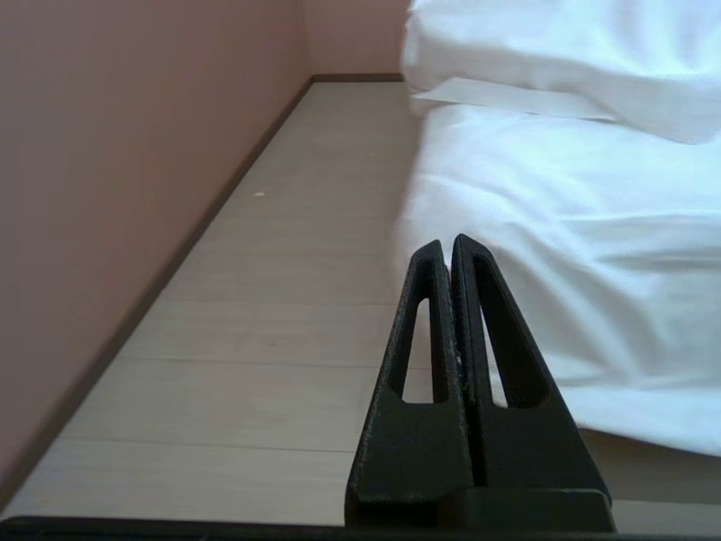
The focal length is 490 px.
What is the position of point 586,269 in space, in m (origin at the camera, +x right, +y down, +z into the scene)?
(0.213, -0.001, 0.444)

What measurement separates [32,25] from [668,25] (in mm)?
1019

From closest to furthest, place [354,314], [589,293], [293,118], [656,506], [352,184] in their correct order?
[589,293] → [656,506] → [354,314] → [352,184] → [293,118]

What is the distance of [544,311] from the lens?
47.9cm

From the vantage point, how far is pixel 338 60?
2.58 metres

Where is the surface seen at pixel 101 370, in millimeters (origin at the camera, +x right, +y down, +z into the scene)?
(-552, 215, 1093)

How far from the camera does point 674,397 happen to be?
50.9 centimetres

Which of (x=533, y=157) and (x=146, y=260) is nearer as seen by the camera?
(x=533, y=157)

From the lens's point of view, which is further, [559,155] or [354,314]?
[354,314]

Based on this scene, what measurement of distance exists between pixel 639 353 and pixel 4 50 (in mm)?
1068

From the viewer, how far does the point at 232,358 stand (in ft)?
3.57

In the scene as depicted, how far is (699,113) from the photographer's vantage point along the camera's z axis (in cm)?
44.2

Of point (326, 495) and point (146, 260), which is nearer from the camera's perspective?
point (326, 495)

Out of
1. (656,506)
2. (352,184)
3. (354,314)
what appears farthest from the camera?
(352,184)

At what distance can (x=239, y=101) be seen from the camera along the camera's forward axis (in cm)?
175.4

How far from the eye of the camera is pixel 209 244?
1.46 metres

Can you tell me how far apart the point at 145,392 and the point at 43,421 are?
172 mm

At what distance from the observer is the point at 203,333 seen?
116.4 centimetres

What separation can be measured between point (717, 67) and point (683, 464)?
0.62 m

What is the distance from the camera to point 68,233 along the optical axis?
101.1 cm

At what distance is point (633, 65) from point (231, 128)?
4.710ft

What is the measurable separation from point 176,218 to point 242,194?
0.34 m

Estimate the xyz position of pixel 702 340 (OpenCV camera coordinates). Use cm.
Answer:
(35.0, 7.2, 46.9)
